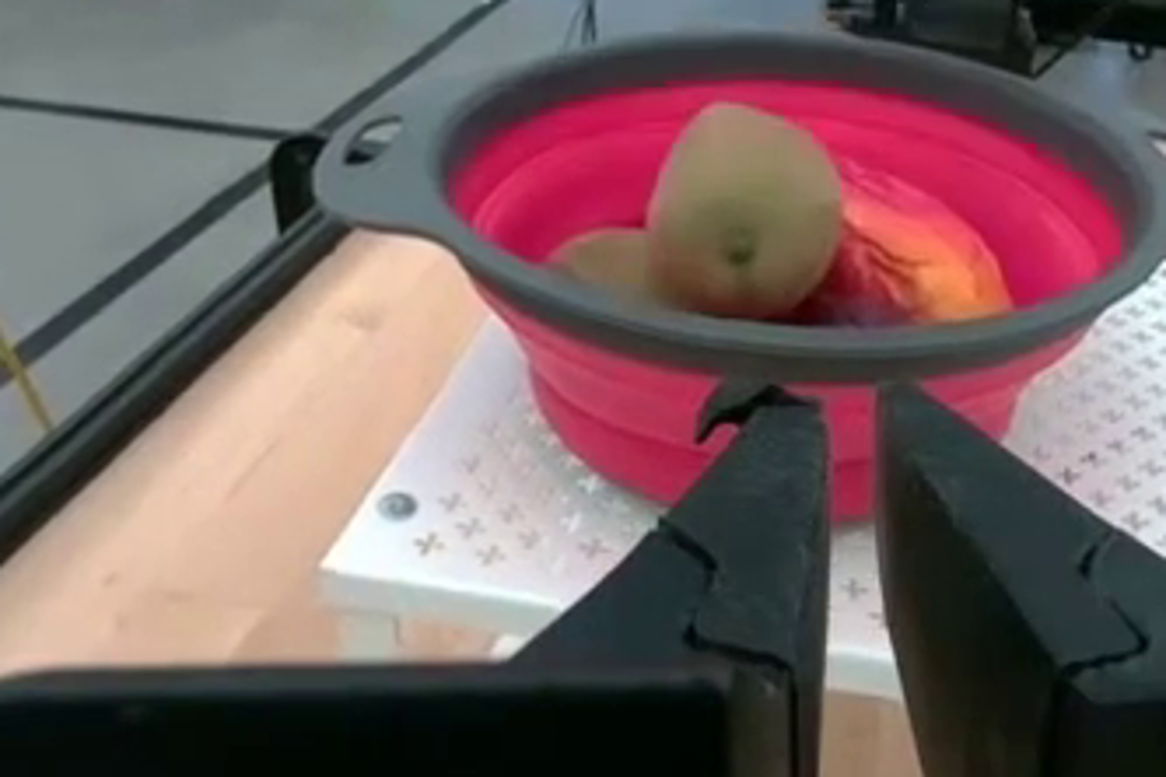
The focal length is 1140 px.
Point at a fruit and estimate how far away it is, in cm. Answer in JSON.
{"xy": [747, 201], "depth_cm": 27.1}
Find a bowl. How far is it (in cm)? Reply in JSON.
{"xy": [523, 159], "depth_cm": 34.9}
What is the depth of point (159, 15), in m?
3.73
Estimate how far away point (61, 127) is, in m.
2.94
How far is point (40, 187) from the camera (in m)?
2.63
